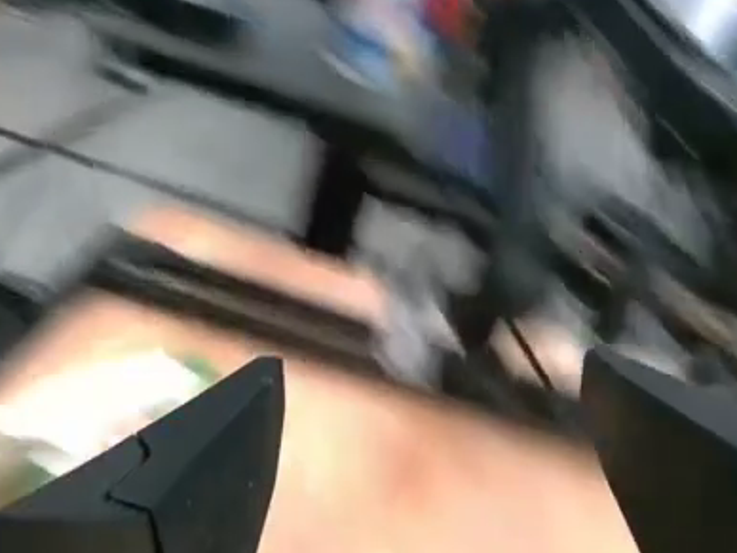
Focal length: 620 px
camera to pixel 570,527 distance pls 51.2cm or so.
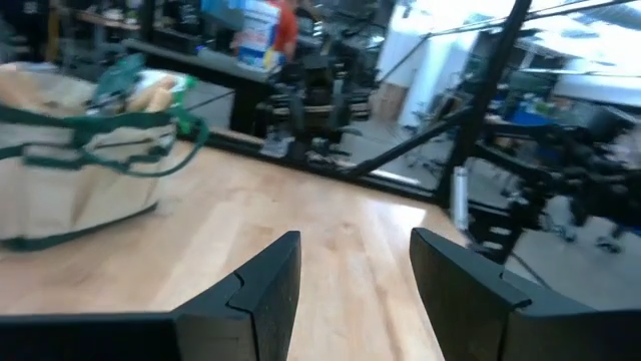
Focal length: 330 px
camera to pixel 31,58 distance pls 363.3cm or so.
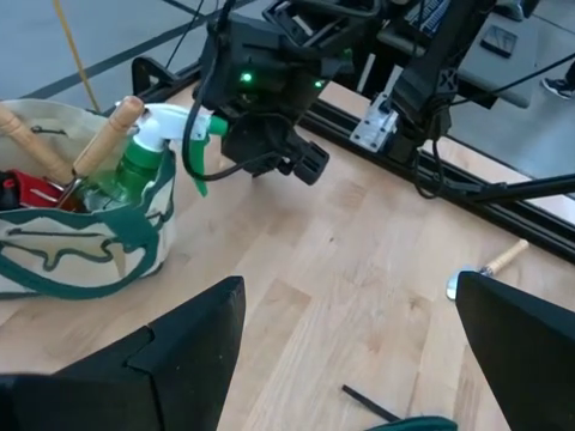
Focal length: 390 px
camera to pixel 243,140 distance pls 45.1cm or so.
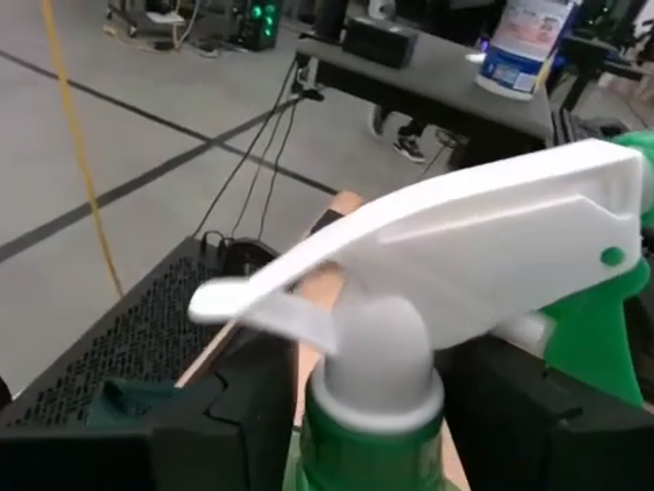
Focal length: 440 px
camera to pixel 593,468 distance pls 5.1cm or so.
